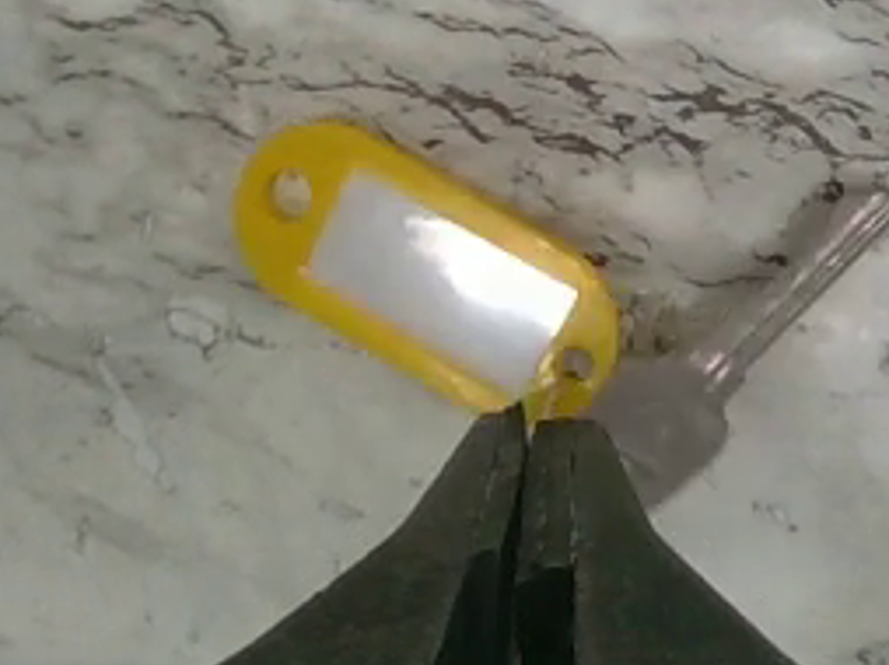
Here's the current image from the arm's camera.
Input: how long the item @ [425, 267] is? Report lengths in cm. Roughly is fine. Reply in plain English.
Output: About 5 centimeters.
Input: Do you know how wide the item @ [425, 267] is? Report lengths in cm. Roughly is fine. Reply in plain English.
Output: Best guess: 2 centimeters.
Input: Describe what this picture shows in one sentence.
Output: The tips of a dark gripper are at a yellow key tag with a white label, next to a grey object with a thin shaft, on a pale marble-patterned surface with dark veins.
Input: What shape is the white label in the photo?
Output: Rectangular
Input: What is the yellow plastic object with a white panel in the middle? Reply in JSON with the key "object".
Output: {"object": "key tag"}
